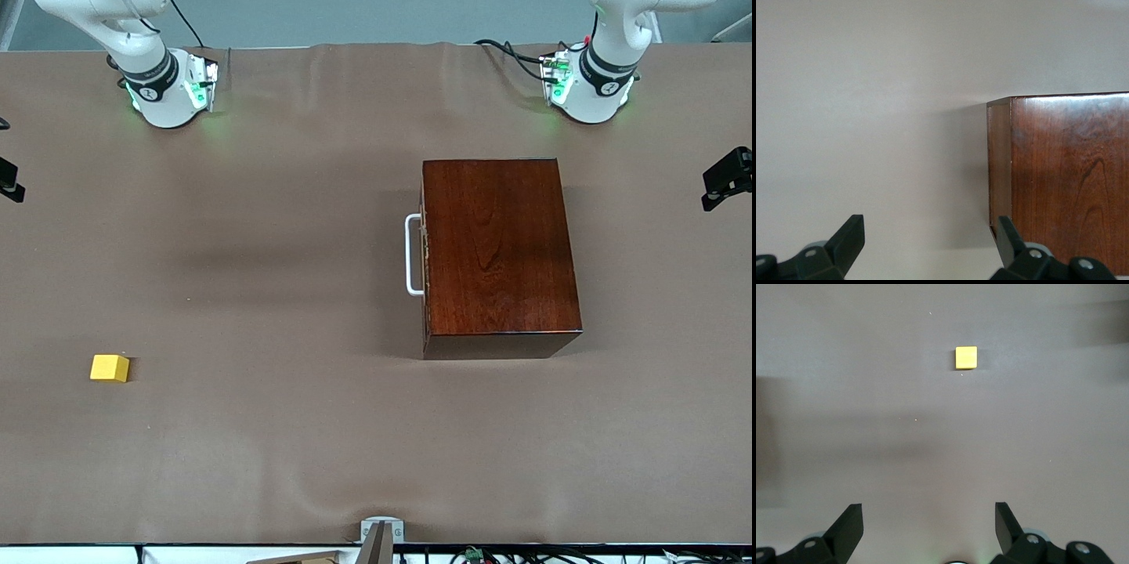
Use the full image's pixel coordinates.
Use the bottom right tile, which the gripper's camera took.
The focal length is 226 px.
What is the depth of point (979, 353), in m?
0.578
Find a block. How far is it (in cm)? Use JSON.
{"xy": [966, 357], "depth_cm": 54.1}
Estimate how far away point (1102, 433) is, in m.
0.603
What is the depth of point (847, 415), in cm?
62.2
